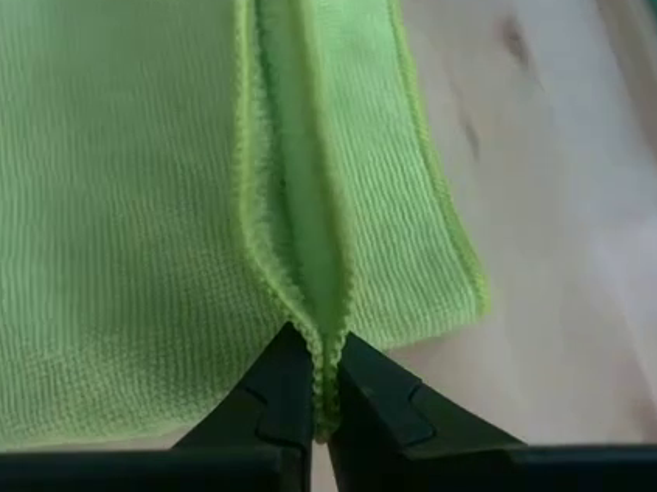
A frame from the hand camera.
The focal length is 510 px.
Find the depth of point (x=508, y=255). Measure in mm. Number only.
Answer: 180
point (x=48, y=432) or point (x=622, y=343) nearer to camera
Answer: point (x=48, y=432)
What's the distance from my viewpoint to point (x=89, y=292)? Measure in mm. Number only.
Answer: 120
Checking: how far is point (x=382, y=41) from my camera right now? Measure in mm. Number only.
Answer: 163
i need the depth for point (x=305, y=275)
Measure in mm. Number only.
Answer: 116
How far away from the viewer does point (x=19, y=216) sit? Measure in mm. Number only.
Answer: 122
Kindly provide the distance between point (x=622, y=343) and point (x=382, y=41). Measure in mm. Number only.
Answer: 130
